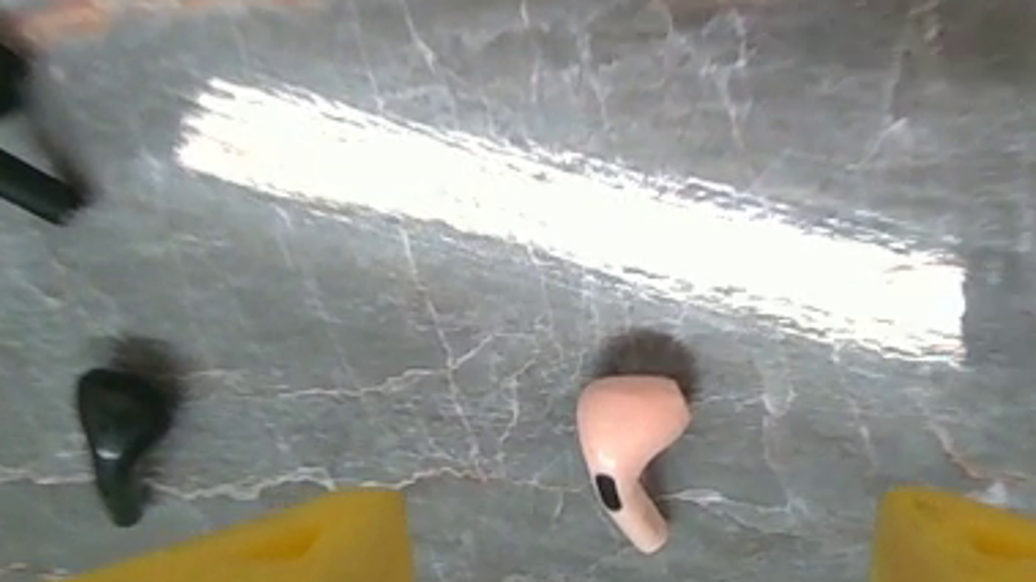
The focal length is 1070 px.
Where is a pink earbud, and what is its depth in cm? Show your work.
Pixel: (635, 416)
Edge pixels: (612, 518), (641, 376)
Size in pixels = sqrt((641 - 612)**2 + (518 - 376)**2) = 145 px
Actual size ~ 2.1 cm
Depth = focal length * actual size / size in pixels = 1070 * 2.1 / 145 = 15.5 cm
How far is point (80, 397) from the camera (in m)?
0.172
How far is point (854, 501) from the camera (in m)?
0.161
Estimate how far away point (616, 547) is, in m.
0.172
